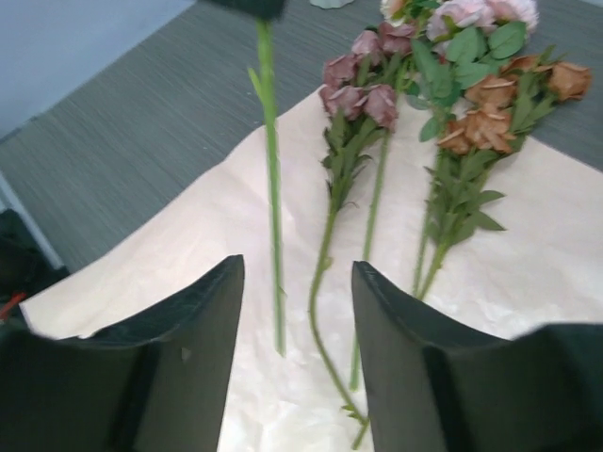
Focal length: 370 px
gripper approach distance the paper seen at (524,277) ... 10 cm.
TCP approach offset of the stem seen at (323,256) ... 13 cm.
left/right shift for the paper ... Right by 20 cm.
